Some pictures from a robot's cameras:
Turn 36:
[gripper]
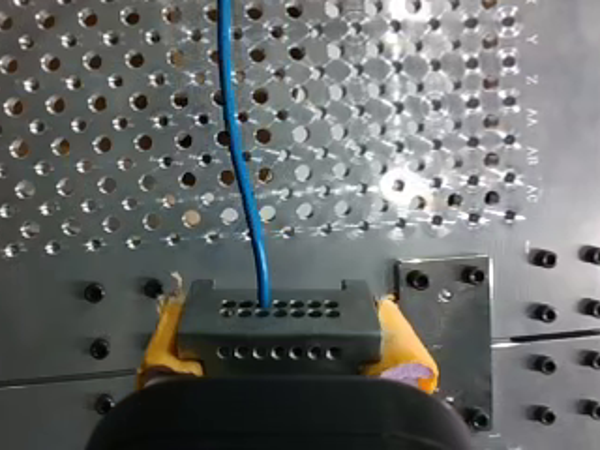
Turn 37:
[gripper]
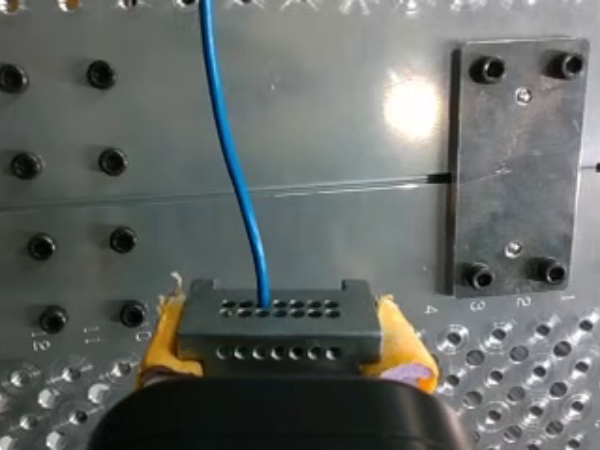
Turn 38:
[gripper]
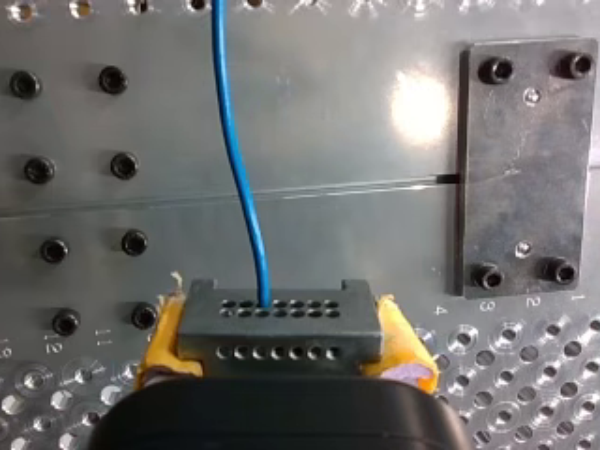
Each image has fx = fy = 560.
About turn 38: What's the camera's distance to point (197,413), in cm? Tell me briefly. About 7.5 cm from the camera.
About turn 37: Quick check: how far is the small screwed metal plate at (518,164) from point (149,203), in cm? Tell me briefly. Roughly 14.4 cm in a straight line.
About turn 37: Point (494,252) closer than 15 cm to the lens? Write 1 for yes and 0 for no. 0
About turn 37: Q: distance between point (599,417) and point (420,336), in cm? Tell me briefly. Straight line: 9.9 cm.
